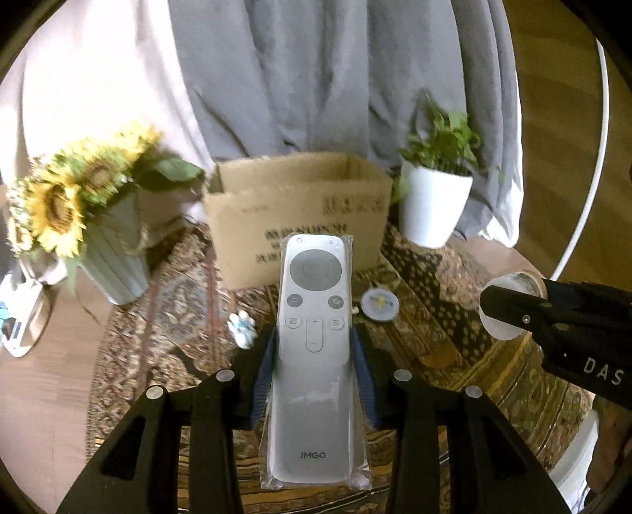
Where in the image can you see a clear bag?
[313, 340]

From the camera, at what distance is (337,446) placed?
0.080 meters

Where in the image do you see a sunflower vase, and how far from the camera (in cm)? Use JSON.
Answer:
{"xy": [113, 253], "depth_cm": 25.3}

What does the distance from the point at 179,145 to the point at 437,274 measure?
1.634 feet

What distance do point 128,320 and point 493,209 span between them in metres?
0.710

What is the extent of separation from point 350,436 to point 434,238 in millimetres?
419

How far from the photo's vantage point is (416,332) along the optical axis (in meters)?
0.284

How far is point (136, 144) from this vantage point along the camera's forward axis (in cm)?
22.6

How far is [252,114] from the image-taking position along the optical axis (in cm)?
33.4

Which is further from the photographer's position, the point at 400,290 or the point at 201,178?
the point at 201,178

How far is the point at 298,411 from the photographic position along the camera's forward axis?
0.294 feet

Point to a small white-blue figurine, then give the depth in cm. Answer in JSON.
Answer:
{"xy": [243, 326], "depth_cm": 26.5}

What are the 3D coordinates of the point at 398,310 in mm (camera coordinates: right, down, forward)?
(116, 58, 313)

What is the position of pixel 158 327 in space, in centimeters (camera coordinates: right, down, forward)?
(-21.5, 8.3, 27.9)

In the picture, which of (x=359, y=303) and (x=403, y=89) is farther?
(x=403, y=89)

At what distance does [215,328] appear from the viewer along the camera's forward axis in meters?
0.287

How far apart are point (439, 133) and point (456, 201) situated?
121 millimetres

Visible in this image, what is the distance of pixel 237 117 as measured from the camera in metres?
0.337

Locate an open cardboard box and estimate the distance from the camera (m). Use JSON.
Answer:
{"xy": [298, 215], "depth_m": 0.284}

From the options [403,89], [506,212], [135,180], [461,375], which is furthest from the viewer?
[506,212]

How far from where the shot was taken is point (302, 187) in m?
0.261
